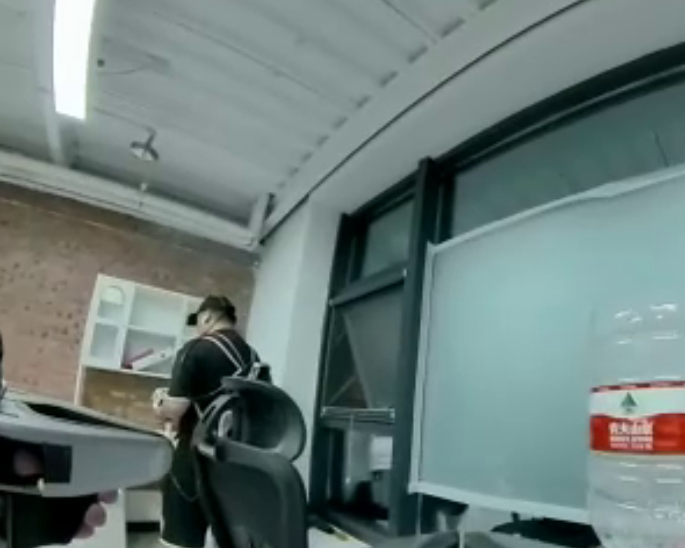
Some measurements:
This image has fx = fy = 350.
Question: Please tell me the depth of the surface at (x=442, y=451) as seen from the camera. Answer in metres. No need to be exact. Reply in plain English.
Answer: About 1.3 m.

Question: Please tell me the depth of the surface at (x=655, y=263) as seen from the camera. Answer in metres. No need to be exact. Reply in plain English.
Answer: About 0.8 m.

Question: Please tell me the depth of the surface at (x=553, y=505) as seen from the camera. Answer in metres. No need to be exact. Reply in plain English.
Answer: About 0.8 m.

